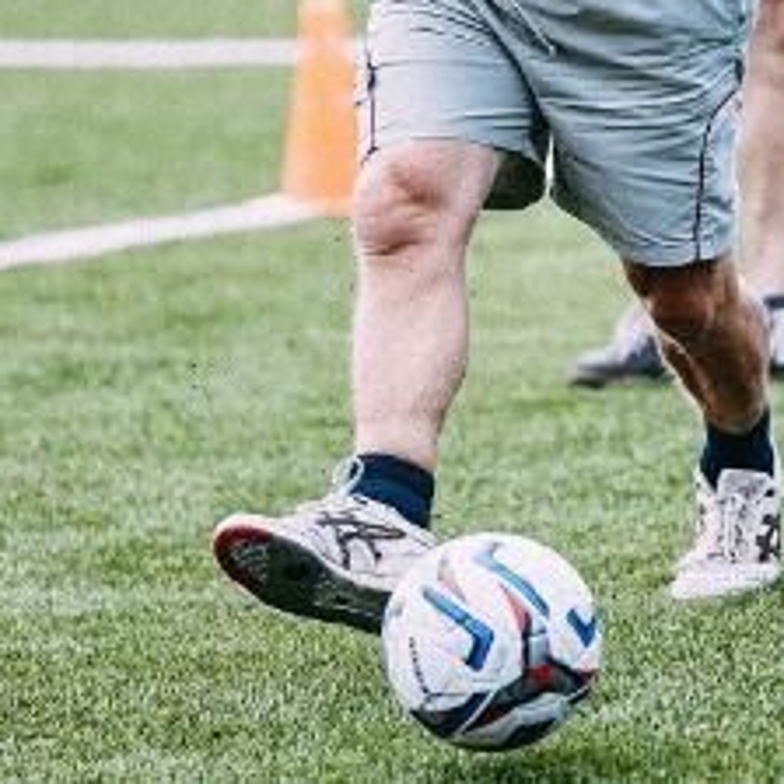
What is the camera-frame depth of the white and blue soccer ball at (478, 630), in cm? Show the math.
Opposite edges: (381, 642), (603, 642)
Real span across the view ≈ 29.9 cm
Apparent span = 603 - 381 = 222 px
Focal length ≈ 6890 px
Distance from the camera = focal length * real span / apparent span = 6890 * 29.9 / 222 = 928.0 cm
